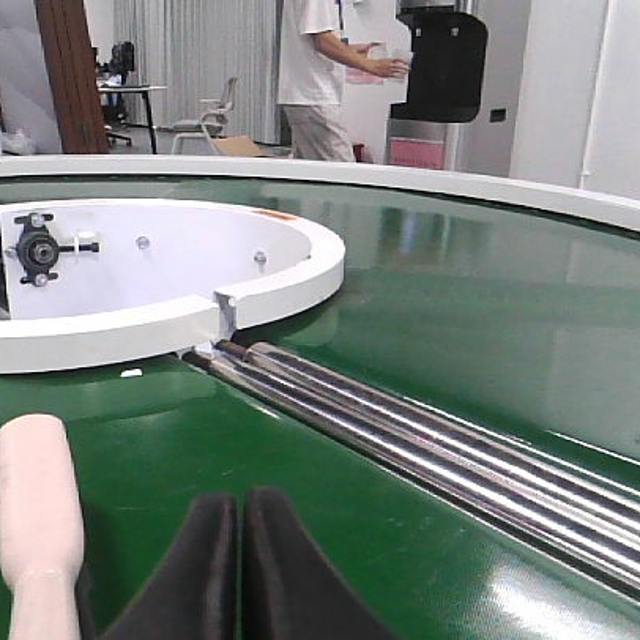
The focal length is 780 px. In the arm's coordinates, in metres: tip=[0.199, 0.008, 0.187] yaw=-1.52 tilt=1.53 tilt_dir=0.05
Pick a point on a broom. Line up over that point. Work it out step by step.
Broom: pixel (37, 538)
Spot straight below the gripper: below the image
Offset right in the image ≈ -0.081 m
Offset up in the image ≈ 0.172 m
Image right, in the arm's axes = (cos(yaw), sin(yaw)) = (cos(-1.52), sin(-1.52)) = (0.051, -0.999)
Image up, in the arm's axes = (-sin(yaw), cos(yaw)) = (0.999, 0.051)
Move = offset right × image right + offset up × image up = -0.081 × (0.051, -0.999) + 0.172 × (0.999, 0.051) = (0.168, 0.090) m
Goal = tip + move = (0.199, 0.008) + (0.168, 0.090) = (0.367, 0.098) m
Distance to move = √(0.168² + 0.090²) = 0.191 m
Lined up already (within 0.02 m)? 0.191 ≥ 0.02, so no
